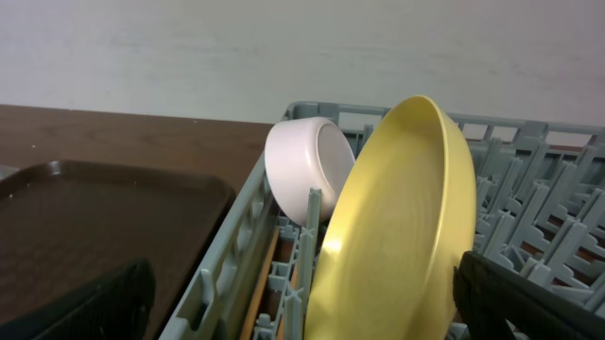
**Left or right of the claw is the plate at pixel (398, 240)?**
Right

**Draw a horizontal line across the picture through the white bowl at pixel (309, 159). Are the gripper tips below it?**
Yes

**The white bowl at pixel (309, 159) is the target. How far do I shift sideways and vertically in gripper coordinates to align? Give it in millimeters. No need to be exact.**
8 mm right, then 37 mm down

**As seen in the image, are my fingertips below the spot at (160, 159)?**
Yes

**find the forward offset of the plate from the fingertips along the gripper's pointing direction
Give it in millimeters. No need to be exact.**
Roughly 97 mm

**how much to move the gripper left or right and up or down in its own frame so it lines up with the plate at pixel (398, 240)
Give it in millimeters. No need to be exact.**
66 mm right, then 59 mm down

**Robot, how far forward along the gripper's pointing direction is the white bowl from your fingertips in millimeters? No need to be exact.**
Roughly 186 mm

